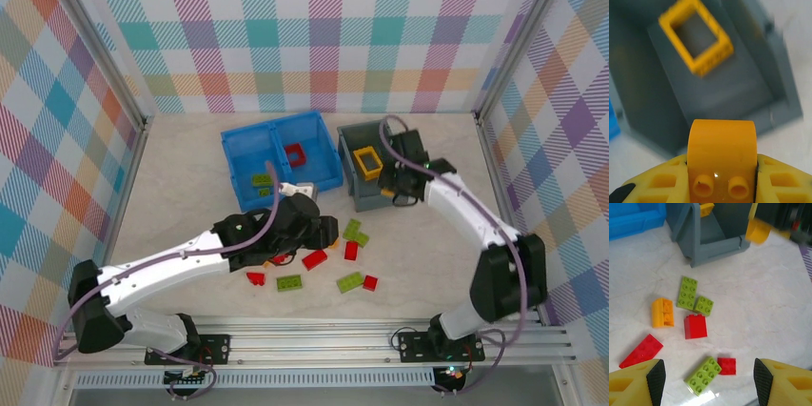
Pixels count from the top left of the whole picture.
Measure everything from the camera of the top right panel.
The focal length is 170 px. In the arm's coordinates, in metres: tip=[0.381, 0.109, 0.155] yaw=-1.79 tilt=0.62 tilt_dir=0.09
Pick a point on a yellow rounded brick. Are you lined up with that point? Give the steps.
Yellow rounded brick: pixel (722, 143)
Going straight down, the gripper lands at: (722, 164)
Gap right in the picture ≈ 0.005 m
Gap up in the picture ≈ 0.014 m
Picture right, in the arm's axes = (cos(yaw), sin(yaw)) = (cos(-1.79), sin(-1.79)) = (-0.217, -0.976)
Picture up, in the arm's axes = (-sin(yaw), cos(yaw)) = (0.976, -0.217)
Move = gap right × picture right + gap up × picture up = 0.005 × (-0.217, -0.976) + 0.014 × (0.976, -0.217) = (0.013, -0.008) m
New position = tip + move = (0.381, 0.109) + (0.013, -0.008) = (0.394, 0.101) m
Length of the move = √(0.013² + (-0.008)²) = 0.015 m
Lined up (within 0.02 m)? 0.015 < 0.02, so yes
